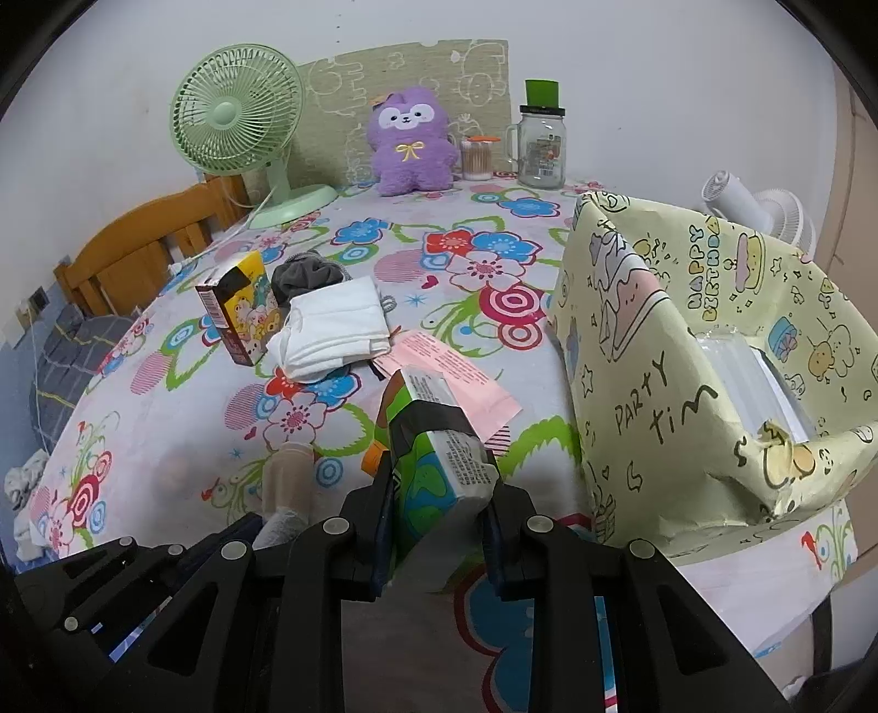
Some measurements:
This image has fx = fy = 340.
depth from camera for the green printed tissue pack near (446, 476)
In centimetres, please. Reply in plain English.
From the lens, the green printed tissue pack near (446, 476) is about 8.6 cm away.
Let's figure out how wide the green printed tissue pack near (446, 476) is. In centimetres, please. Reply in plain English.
The green printed tissue pack near (446, 476) is approximately 3.1 cm in width.
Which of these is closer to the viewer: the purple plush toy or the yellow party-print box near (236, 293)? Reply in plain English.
Of the purple plush toy and the yellow party-print box near (236, 293), the shallower in depth is the yellow party-print box.
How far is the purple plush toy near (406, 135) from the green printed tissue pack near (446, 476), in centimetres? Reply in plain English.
As the crow flies, the purple plush toy near (406, 135) to the green printed tissue pack near (446, 476) is 53.1 cm.
